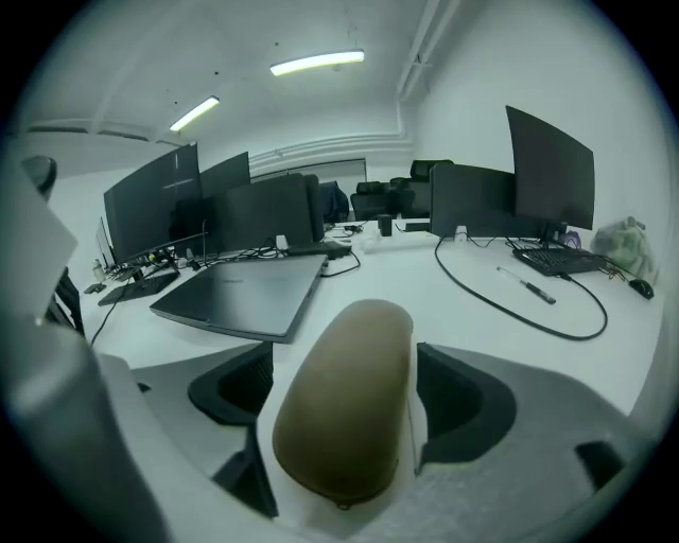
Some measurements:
> For this image, determine the depth of point (454,279). Use cm. Round it. Just the number.
26
> At which pixel can you see a white table, and how far away, in cm? If it isn't there, say 'n/a'.
(477,313), 18 centimeters
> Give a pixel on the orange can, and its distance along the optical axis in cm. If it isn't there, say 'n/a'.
n/a
> Measure how much further back point (230,264) is relative to point (466,312). Use cm. Round it. Just the number.
21
